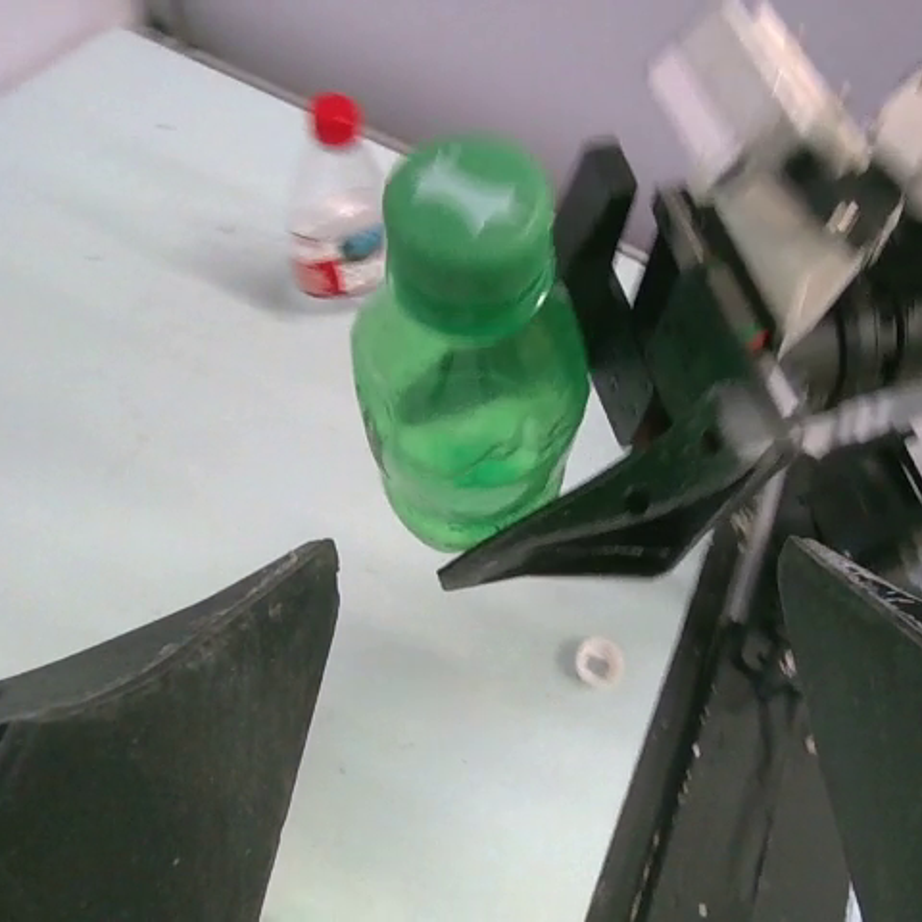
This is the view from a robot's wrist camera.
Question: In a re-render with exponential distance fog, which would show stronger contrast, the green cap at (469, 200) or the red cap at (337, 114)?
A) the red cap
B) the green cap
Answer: B)

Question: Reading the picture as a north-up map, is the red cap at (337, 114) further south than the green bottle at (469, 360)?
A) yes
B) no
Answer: B)

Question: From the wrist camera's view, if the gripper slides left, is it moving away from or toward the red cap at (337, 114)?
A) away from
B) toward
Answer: B)

